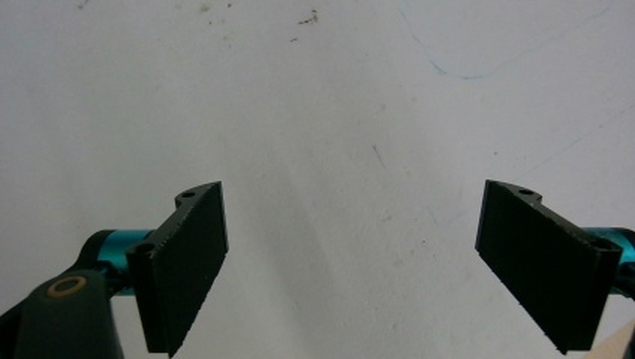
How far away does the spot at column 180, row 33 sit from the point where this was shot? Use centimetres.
19.5 cm
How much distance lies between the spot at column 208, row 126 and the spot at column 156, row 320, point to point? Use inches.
5.7 in
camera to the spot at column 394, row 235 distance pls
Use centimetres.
20.3 cm
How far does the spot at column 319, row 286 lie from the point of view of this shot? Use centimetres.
19.3 cm
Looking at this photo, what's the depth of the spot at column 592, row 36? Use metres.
0.241 m
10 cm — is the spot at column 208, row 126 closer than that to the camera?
No
